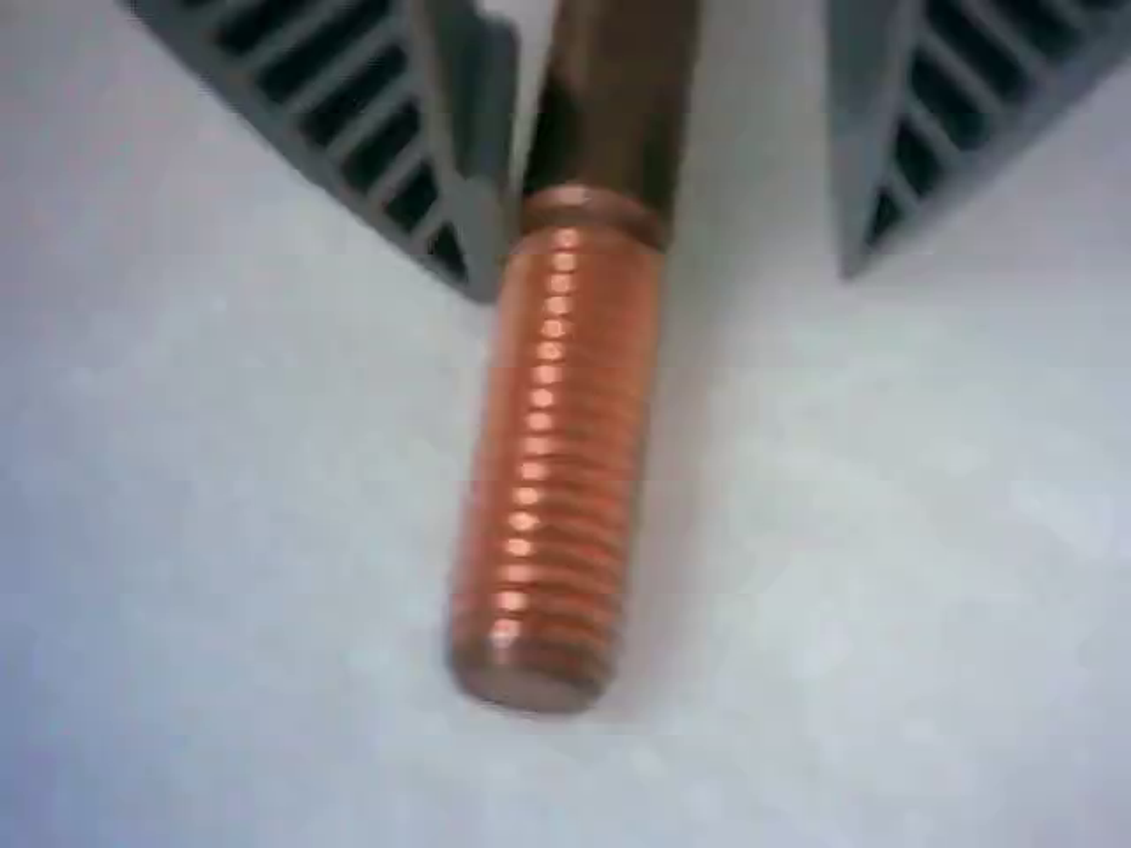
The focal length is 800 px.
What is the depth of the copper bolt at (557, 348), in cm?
10.2
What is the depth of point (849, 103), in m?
0.08
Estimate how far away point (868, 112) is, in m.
0.08
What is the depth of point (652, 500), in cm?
13.5
